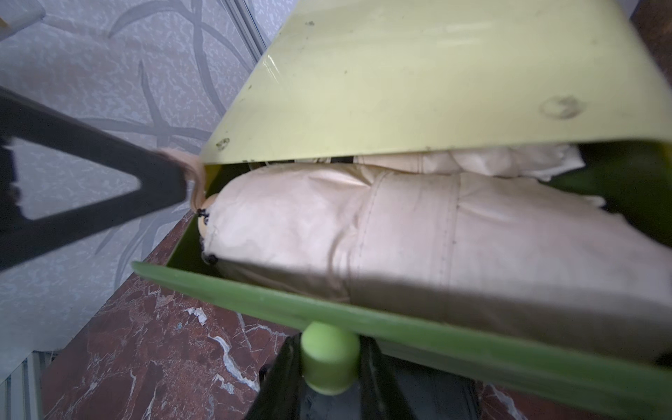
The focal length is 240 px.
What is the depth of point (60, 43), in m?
0.368
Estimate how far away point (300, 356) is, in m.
0.083
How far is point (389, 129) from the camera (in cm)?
9.2
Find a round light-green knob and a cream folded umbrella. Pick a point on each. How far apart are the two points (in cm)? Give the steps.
Round light-green knob: pixel (329, 349), depth ≈ 7.8 cm
Cream folded umbrella: pixel (400, 236), depth ≈ 8.1 cm
Offset in the image plane ≈ 4.2 cm
Depth offset = 8.1 − 7.8 = 0.3 cm
Straight-line distance = √(offset in the image plane² + depth offset²) = √(4.2² + 0.3²) = 4.2 cm
